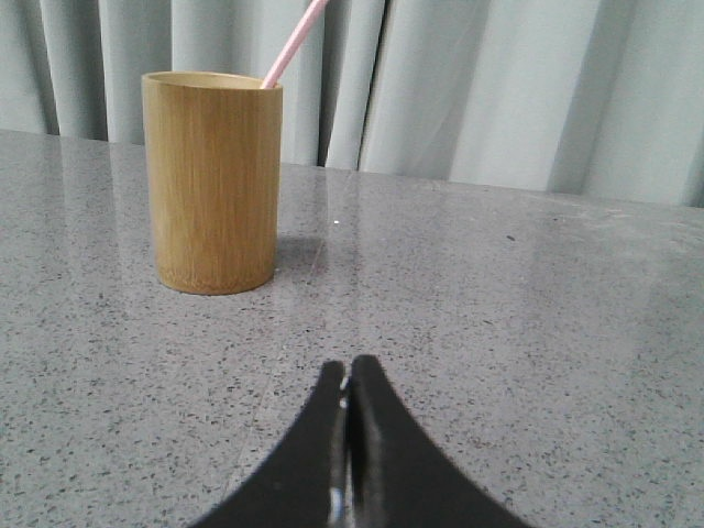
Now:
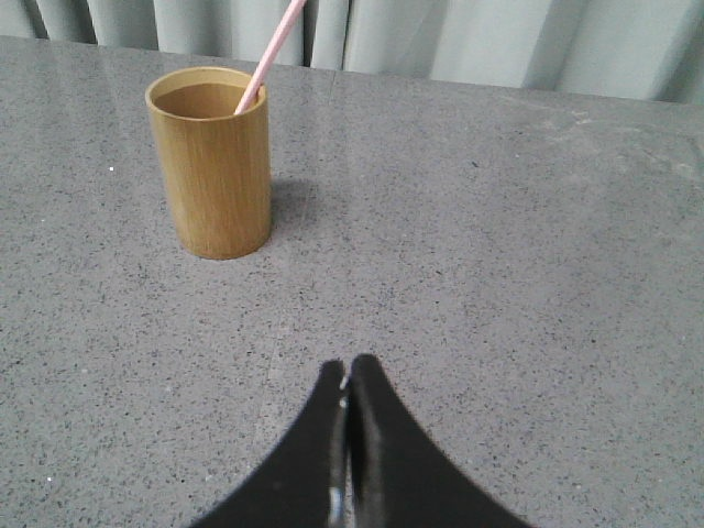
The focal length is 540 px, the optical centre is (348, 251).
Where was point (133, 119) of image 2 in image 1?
[130, 187]
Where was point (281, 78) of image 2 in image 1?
[293, 171]
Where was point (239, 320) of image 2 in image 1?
[221, 353]
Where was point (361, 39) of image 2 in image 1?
[377, 138]
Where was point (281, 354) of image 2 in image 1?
[277, 392]
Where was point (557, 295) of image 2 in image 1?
[648, 352]
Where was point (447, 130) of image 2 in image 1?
[473, 213]
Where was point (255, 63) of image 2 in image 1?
hidden
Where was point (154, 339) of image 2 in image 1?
[99, 366]
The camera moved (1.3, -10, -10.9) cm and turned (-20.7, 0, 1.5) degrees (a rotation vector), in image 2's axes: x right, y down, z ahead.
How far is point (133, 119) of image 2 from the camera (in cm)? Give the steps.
Match in image 1: (130, 187)
Lens distortion: small
With the camera's turn undone = (130, 187) rotated by (20.7, 0, -1.5) degrees = (100, -23)
Disparity in y = -23 − 119 = -142 px
Pixels from centre = -23 − 251 = -274 px
Depth = (focal length × move down − pixels from centre × move ahead) ÷ disparity = (540 × (-10) − (-274) × (-10.9)) ÷ (-142) = (-5400 − 2986.6) ÷ (-142) = -8386.6 ÷ (-142) = 59.1 cm
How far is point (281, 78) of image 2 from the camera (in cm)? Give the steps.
Match in image 1: (293, 171)
Lens distortion: small
With the camera's turn undone = (293, 171) rotated by (20.7, 0, -1.5) degrees = (281, -48)
Disparity in y = -48 − 78 = -126 px
Pixels from centre = -48 − 251 = -299 px
Depth = (focal length × move down − pixels from centre × move ahead) ÷ disparity = (540 × (-10) − (-299) × (-10.9)) ÷ (-126) = (-5400 − 3259.1) ÷ (-126) = -8659.1 ÷ (-126) = 68.7 cm
